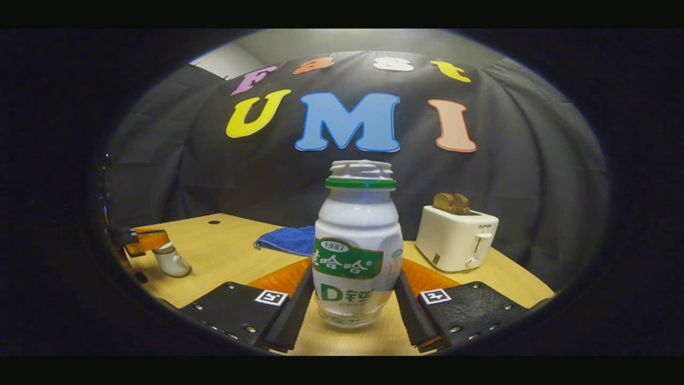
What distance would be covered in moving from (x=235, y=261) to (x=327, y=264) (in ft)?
1.069

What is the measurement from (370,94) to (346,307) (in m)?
0.641

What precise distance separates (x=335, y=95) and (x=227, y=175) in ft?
1.838

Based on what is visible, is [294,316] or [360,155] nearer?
[294,316]

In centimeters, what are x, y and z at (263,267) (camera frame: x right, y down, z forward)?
(-17.0, 15.0, 29.2)

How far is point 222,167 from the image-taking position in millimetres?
514

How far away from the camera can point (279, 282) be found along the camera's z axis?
91 mm

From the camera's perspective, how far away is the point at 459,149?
0.418 metres

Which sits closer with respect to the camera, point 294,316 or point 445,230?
point 294,316

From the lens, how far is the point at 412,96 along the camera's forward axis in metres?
0.406

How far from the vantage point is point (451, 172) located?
0.444m

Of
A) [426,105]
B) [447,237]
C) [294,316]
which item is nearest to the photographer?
[294,316]

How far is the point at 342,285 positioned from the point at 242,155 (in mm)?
672

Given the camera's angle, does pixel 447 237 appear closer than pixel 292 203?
Yes

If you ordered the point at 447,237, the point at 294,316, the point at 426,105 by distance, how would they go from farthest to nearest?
the point at 426,105 > the point at 447,237 > the point at 294,316

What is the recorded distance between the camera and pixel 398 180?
1.594 ft

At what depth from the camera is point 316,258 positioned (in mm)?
98

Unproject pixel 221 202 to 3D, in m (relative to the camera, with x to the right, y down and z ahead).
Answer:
(-0.536, -0.015, 0.559)

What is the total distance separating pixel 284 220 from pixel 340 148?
13.87 inches

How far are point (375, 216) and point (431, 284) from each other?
0.068 metres

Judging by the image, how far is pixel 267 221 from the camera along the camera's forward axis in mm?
592

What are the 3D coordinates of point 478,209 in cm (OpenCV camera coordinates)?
(51.8, 1.9, 43.8)

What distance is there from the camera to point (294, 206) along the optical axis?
1.841 feet
